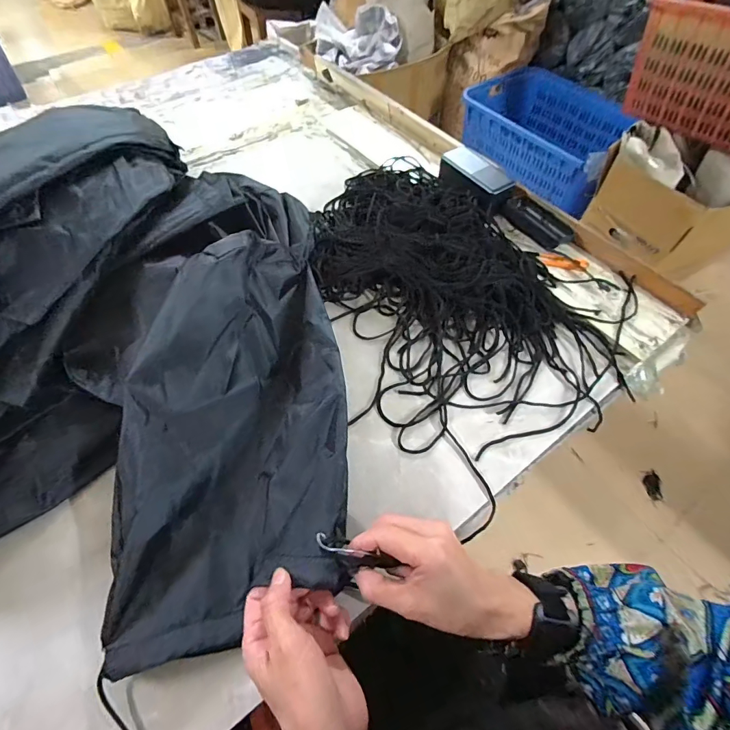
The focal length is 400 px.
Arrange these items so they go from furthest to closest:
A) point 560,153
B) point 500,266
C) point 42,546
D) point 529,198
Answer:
1. point 560,153
2. point 529,198
3. point 500,266
4. point 42,546

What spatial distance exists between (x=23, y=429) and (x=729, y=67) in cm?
159.4

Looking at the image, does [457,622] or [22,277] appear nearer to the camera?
[457,622]

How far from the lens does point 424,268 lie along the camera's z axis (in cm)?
55.4

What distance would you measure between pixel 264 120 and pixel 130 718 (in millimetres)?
956

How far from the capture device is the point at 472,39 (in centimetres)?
160.9

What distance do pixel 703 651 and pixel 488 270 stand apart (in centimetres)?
43.1

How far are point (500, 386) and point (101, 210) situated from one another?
0.553m

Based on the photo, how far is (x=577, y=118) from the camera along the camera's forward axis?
5.380 ft

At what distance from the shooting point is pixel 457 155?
2.208 ft

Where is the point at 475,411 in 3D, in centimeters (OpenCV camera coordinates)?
(13.3, 5.6, 47.9)

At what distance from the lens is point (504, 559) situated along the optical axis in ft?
3.389

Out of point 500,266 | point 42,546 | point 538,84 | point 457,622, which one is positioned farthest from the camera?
point 538,84

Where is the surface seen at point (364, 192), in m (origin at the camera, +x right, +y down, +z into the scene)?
(-0.001, -0.275, 0.637)

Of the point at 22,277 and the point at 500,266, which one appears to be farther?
the point at 500,266

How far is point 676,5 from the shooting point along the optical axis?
1013 millimetres

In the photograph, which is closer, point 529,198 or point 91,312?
point 91,312

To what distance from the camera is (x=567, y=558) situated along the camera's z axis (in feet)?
3.259

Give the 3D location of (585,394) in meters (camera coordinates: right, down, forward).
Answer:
(0.267, 0.036, 0.483)

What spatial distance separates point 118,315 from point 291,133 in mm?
530

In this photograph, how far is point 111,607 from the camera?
0.347 m

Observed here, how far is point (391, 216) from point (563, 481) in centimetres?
92.0

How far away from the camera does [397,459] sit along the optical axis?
451 mm
